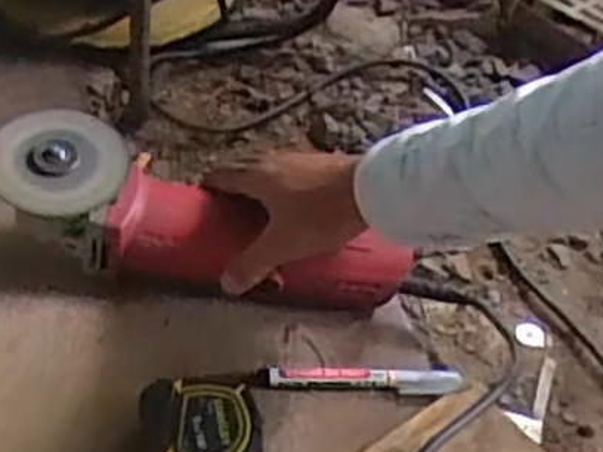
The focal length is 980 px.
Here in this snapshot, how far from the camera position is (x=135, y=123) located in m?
0.837

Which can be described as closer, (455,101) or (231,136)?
(231,136)

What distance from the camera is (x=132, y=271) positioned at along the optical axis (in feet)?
2.207

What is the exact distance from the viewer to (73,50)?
852mm

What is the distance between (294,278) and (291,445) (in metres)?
0.115

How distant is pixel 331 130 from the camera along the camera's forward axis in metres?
0.887

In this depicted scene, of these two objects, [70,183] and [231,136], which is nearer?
[70,183]

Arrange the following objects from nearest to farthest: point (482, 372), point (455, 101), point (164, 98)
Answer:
point (482, 372) → point (164, 98) → point (455, 101)

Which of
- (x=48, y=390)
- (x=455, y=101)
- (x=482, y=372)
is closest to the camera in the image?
(x=48, y=390)

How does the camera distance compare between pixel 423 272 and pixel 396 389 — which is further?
pixel 423 272

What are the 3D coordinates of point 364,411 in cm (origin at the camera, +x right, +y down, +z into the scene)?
(4.2, 12.4, 66.1)

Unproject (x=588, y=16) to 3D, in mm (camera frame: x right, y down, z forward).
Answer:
(288, -211, 1007)

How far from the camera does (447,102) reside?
940 mm

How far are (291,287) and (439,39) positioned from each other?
1.343 feet

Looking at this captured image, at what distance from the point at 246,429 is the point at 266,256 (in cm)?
12.4

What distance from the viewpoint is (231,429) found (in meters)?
0.590

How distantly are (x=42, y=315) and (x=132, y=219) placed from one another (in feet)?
0.297

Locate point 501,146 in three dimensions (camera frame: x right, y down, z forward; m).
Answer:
(0.108, -0.043, 0.540)

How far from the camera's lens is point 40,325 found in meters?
0.660

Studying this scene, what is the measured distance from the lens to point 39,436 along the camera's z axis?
60.7 centimetres

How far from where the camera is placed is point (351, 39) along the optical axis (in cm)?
96.5

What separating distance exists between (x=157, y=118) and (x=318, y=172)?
9.75 inches
